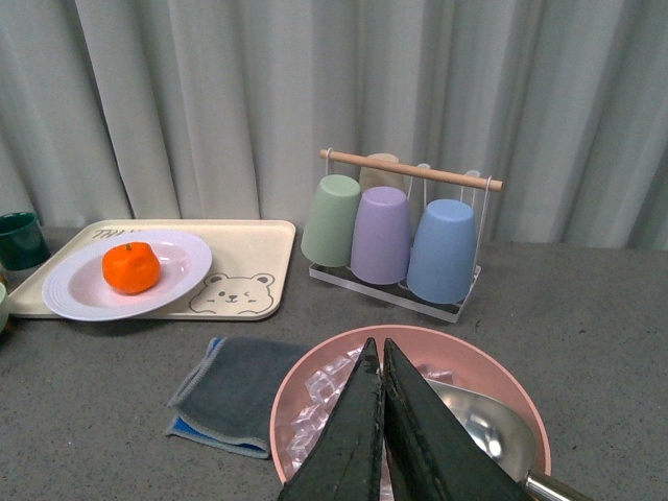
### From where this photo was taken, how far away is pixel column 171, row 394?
Approximately 45.0cm.

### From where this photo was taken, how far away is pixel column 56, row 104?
Approximately 64.9cm.

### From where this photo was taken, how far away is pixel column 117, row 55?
Approximately 59.9cm.

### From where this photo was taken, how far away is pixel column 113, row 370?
Approximately 48.0cm.

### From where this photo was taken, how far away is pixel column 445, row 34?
Approximately 60.6cm.

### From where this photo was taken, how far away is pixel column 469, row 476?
Approximately 6.1cm.

